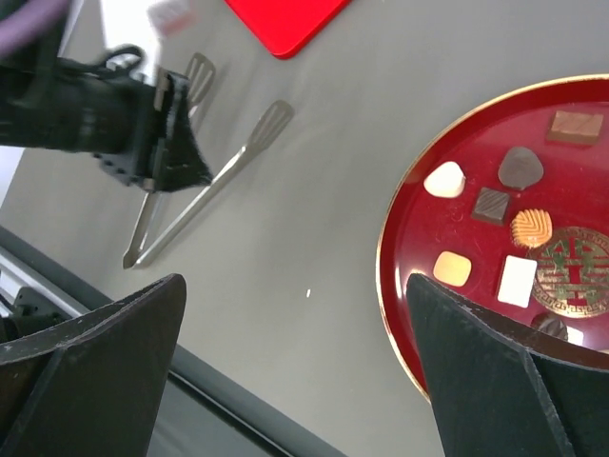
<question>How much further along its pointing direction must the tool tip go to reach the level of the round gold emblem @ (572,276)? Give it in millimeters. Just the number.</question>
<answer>78</answer>
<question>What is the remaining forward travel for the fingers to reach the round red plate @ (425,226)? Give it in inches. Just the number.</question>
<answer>5.5</answer>
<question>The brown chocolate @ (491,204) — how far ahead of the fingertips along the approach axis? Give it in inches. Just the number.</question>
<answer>5.3</answer>
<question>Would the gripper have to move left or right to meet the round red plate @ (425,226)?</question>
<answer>right</answer>
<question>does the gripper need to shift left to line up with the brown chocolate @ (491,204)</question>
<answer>no</answer>
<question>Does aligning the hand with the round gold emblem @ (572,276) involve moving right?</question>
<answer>yes</answer>
